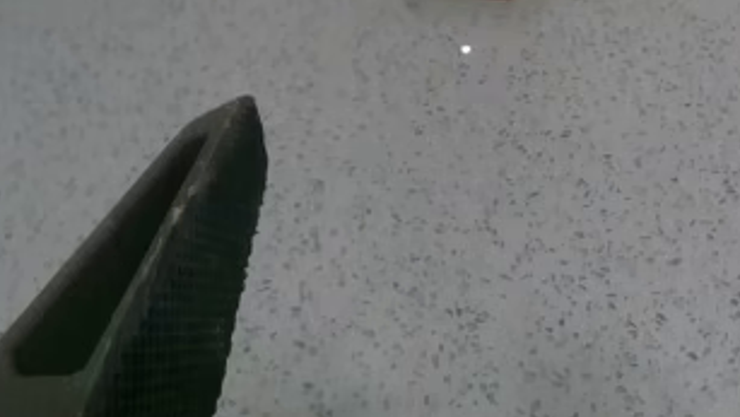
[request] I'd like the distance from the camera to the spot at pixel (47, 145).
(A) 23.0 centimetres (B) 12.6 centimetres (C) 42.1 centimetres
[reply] C
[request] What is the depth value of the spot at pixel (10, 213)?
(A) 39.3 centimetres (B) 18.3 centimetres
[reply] A
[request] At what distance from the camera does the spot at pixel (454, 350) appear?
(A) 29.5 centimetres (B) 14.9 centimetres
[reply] A
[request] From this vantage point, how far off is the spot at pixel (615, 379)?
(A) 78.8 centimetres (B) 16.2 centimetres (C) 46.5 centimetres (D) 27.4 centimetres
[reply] D
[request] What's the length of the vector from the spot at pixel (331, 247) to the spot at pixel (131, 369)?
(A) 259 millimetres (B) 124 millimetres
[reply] A
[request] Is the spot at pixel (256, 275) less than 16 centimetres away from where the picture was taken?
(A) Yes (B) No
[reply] B
